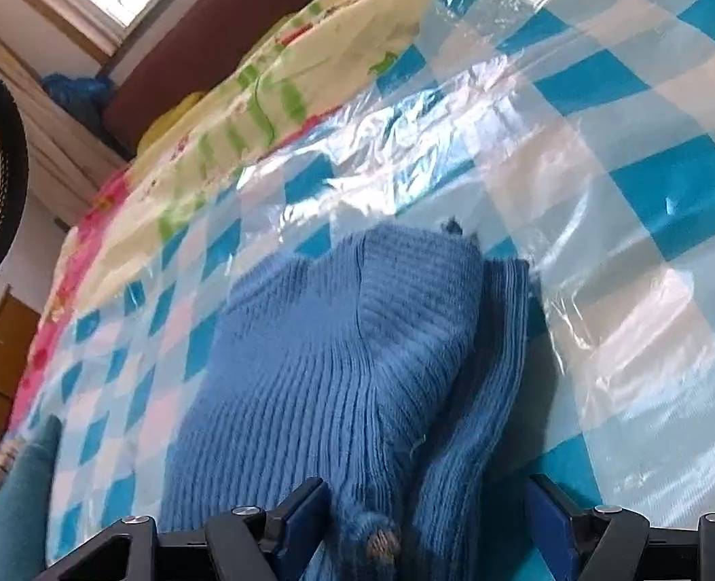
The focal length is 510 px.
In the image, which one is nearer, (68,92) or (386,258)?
(386,258)

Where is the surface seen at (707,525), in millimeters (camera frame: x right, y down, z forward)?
(62, 41, 68)

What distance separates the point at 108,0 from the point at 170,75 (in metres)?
0.68

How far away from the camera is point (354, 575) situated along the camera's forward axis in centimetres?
10.5

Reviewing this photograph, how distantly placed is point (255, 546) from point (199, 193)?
0.64 meters

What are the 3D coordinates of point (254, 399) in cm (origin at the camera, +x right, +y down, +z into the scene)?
(-3.5, 3.5, 16.4)

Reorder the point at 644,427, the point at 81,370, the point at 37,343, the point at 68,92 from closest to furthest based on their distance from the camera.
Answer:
the point at 644,427 → the point at 81,370 → the point at 37,343 → the point at 68,92

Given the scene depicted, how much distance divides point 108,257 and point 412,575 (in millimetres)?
795

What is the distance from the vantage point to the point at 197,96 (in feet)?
6.22

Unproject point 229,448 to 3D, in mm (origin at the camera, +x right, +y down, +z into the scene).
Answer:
(-42, 48, 152)

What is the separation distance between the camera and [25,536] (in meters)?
0.40

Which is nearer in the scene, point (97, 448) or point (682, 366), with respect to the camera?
point (682, 366)

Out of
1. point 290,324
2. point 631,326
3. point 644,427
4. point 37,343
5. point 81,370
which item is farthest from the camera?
point 37,343

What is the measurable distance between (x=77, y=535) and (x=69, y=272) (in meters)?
1.00

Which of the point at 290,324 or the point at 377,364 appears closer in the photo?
the point at 377,364

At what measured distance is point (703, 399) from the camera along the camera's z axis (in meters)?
0.12

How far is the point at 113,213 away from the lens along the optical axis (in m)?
1.19

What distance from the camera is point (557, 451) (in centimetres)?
15.0

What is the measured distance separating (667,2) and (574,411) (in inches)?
11.08

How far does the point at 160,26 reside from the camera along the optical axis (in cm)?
197.9

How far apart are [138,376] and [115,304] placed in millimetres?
233

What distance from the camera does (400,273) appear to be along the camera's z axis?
17.1 cm

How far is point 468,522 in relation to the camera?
117 mm
